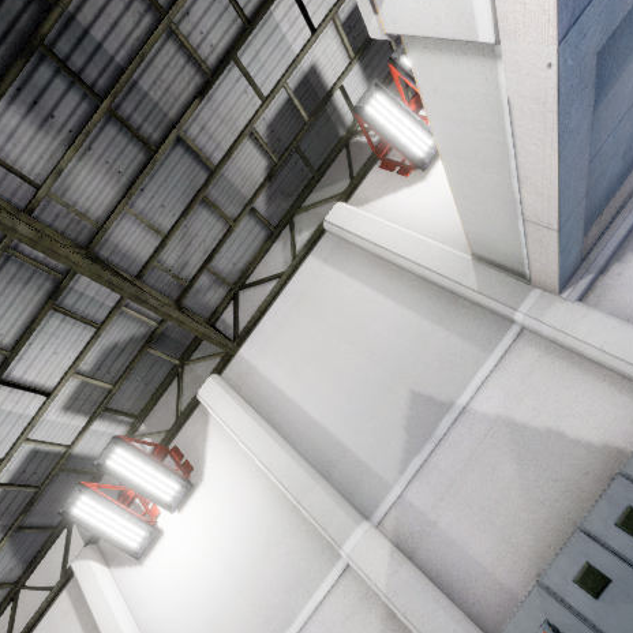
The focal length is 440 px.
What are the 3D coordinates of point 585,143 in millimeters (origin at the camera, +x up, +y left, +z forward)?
(1482, -2343, 3969)

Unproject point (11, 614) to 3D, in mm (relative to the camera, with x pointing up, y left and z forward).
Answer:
(-6007, 6137, 8236)

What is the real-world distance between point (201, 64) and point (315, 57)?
2.32 meters

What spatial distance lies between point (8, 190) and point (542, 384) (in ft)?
24.2

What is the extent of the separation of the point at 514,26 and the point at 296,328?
18.2ft

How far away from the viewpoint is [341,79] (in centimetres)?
857

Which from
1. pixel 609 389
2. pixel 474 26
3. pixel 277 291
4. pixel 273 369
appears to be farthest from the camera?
pixel 277 291

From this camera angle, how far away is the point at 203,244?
26.7 feet

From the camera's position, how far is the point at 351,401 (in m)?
6.77

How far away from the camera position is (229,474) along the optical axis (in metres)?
7.25

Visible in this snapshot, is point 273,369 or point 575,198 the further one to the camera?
point 273,369

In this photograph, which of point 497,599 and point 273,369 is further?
point 273,369

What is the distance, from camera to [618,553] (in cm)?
413

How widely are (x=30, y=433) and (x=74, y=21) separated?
6235 millimetres

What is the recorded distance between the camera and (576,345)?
5495 mm

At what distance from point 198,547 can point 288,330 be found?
13.1 feet

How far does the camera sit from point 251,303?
8687 millimetres

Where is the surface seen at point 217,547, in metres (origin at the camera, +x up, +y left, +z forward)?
(-3.77, 1.61, 6.79)

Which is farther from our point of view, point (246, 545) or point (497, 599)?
point (246, 545)

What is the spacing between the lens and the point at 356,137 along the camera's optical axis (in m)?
9.16

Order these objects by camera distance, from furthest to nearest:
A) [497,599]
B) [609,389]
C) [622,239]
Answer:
[622,239] > [609,389] > [497,599]

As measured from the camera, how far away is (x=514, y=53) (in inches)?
124

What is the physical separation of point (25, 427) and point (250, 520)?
13.8ft
